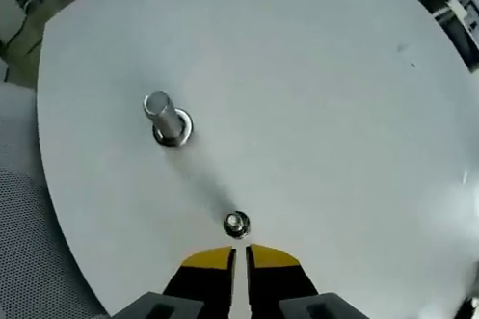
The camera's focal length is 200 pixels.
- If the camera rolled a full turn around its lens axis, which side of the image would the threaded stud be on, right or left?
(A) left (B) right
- A
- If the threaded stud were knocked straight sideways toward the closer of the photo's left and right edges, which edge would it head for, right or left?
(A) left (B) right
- A
